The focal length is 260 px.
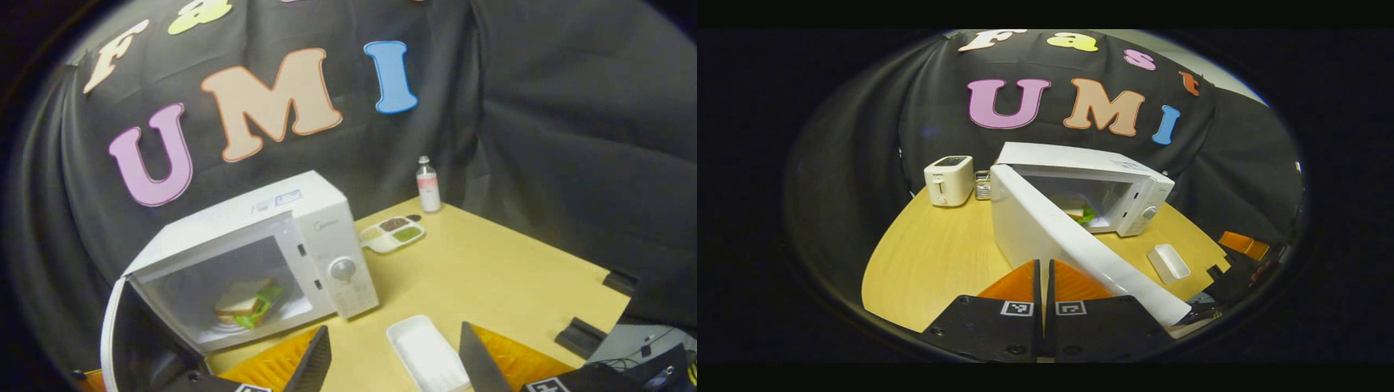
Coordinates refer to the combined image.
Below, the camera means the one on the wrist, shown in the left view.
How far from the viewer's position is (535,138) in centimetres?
73.4

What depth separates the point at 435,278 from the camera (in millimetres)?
475

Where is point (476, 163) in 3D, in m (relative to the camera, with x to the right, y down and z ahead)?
(0.535, -0.169, 0.972)

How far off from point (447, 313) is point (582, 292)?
0.899ft

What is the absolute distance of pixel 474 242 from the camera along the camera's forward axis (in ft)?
1.809

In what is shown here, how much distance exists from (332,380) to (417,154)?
793mm

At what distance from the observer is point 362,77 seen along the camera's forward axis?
2.349 ft

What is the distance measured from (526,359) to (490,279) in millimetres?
415

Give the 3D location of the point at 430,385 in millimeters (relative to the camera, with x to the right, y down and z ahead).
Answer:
(97, 281, 229)

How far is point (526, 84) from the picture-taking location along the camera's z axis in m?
0.683

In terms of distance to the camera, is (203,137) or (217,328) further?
(203,137)

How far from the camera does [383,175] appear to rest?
2.783 ft

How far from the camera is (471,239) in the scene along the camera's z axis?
22.21 inches

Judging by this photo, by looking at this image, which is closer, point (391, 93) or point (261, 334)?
point (261, 334)

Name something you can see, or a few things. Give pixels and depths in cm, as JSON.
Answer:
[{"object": "sandwich", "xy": [246, 305], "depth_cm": 40.9}, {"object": "microwave oven", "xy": [255, 252], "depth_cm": 61.6}, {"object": "white rectangular tray", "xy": [428, 357], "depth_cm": 28.1}, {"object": "small bottle", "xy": [428, 184], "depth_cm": 71.6}, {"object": "wooden table", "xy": [516, 266], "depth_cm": 42.0}, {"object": "small divided dish", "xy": [392, 234], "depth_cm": 67.5}]

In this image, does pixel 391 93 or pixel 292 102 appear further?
pixel 391 93

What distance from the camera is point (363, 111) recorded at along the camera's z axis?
2.475ft

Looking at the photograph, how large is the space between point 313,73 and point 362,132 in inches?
10.33
